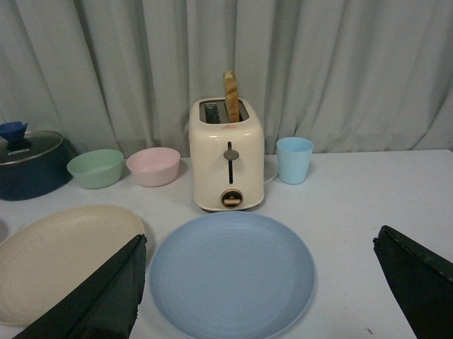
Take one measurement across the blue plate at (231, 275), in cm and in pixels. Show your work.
Real size ≈ 22.0 cm
Opposite edges: (150, 275), (314, 275)
Apparent size = 314 − 150 = 164 px
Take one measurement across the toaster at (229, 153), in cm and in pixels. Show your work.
Real size ≈ 12.5 cm
Opposite edges: (190, 155), (263, 152)
Apparent size = √((263 − 190)² + (155 − 152)²) = 73 px
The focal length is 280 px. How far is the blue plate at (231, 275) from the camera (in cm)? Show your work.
Depth = focal length × real size / apparent size = 280 × 22.0 / 164 = 37.6 cm
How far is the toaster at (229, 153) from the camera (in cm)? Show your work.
Depth = focal length × real size / apparent size = 280 × 12.5 / 73 = 47.9 cm
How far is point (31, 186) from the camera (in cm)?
57.1
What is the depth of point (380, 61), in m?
0.587
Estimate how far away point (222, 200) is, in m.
0.493
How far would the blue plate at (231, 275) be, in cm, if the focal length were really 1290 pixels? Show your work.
Depth = focal length × real size / apparent size = 1290 × 22.0 / 164 = 173.0 cm
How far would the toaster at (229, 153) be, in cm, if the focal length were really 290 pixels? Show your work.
Depth = focal length × real size / apparent size = 290 × 12.5 / 73 = 49.7 cm
